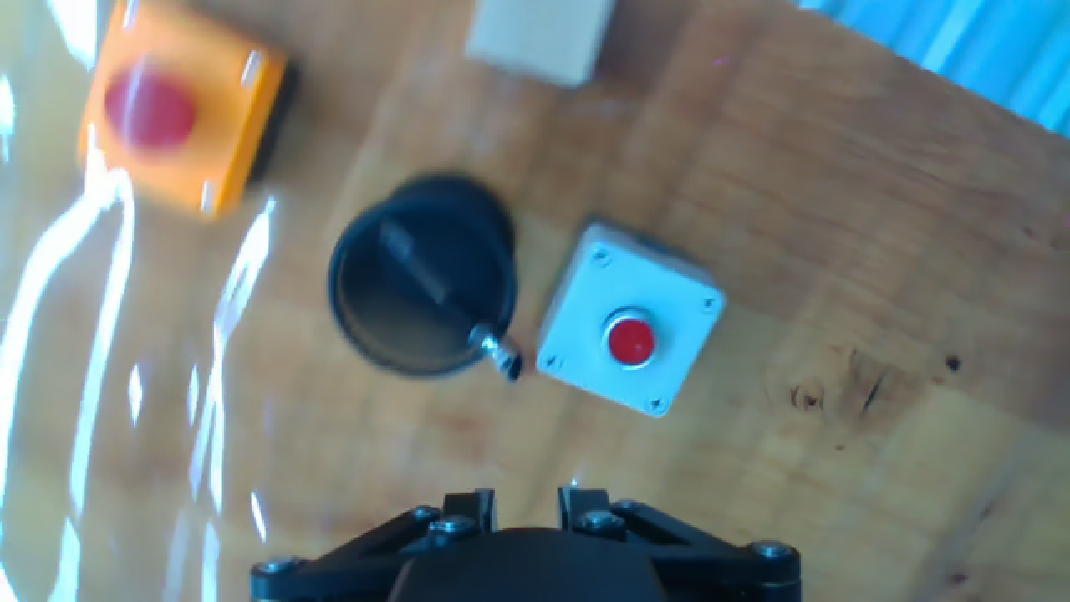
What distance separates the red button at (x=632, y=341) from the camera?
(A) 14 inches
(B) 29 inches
A

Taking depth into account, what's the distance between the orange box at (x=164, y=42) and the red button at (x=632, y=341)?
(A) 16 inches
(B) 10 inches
B

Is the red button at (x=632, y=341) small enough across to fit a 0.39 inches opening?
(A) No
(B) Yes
A

